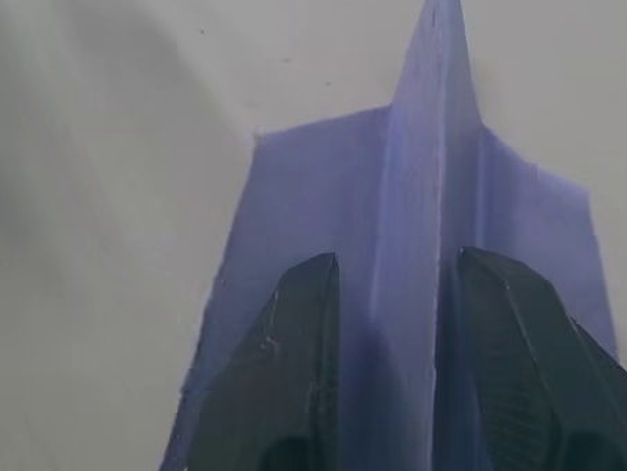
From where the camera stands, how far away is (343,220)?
0.123 meters

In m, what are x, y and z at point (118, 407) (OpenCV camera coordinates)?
(-0.041, 0.037, 0.120)

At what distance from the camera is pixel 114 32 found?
17.8 cm

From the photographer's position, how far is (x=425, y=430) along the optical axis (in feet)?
0.269

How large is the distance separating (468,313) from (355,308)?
3.1 centimetres

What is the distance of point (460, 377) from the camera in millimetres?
84

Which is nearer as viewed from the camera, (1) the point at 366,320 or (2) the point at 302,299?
(2) the point at 302,299

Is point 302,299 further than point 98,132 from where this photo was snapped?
No

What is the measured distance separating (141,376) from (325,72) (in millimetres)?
97

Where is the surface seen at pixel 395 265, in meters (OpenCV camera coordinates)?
(0.017, 0.006, 0.108)

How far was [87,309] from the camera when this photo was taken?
132 millimetres

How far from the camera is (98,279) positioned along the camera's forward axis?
136 millimetres

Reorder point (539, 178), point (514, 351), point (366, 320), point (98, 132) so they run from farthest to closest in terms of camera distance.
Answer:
point (98, 132) > point (539, 178) > point (366, 320) > point (514, 351)

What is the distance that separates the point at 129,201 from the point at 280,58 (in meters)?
0.062

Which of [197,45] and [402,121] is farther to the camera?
[197,45]

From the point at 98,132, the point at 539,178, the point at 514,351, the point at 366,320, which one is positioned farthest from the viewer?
the point at 98,132

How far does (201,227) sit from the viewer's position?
0.138 m

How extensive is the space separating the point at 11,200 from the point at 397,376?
11.6 centimetres

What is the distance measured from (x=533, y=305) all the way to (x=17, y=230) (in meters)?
0.129

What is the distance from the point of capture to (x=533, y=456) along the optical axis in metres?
0.062

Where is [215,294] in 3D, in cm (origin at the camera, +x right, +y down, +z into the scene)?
(-2.2, 1.3, 12.7)

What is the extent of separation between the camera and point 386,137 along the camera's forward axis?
136mm

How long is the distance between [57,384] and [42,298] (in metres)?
0.022
